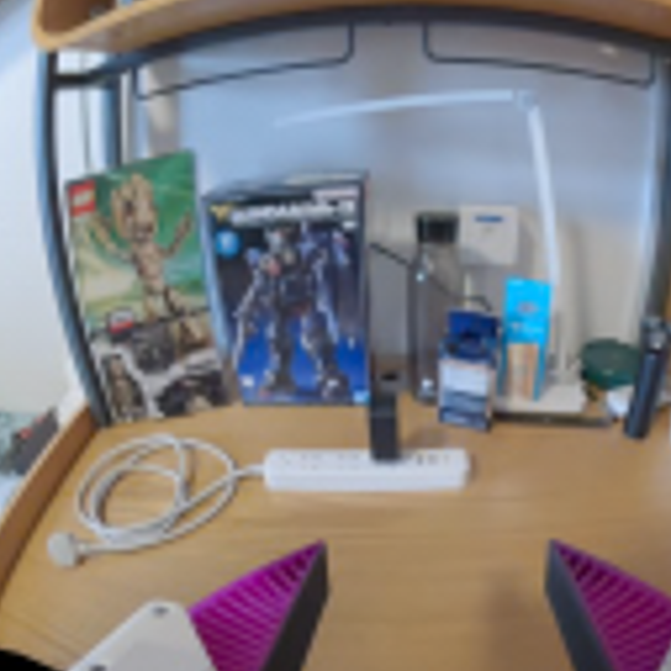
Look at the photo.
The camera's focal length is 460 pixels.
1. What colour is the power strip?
White
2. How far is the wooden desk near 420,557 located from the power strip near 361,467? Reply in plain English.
The wooden desk near 420,557 and the power strip near 361,467 are 122 mm apart.
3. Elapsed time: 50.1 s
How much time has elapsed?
50.1 s
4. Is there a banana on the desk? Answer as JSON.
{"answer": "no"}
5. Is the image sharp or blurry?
Blurry
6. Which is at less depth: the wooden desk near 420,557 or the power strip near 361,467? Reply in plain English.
Of the wooden desk near 420,557 and the power strip near 361,467, the shallower in depth is the wooden desk.
